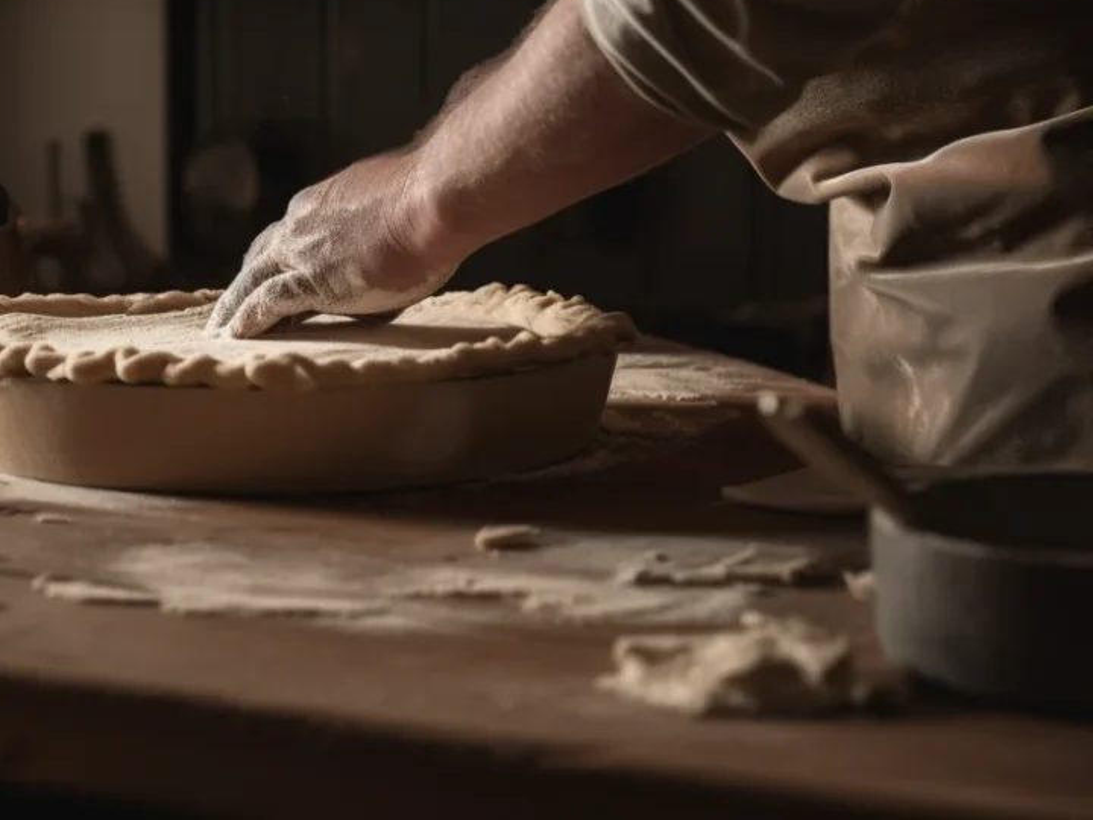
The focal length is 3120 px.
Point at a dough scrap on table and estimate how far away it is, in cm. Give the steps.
Location: (738, 671)
Edges: (597, 681), (852, 671)
Span in pixels = sqrt((852 - 597)^2 + (681 - 671)^2) = 255 px
Actual span: about 8.2 cm
Distance = focal length * actual span / span in pixels = 3120 * 8.2 / 255 = 100.3 cm
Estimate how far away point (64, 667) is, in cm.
103.3
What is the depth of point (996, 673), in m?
0.99
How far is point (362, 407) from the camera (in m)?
1.25
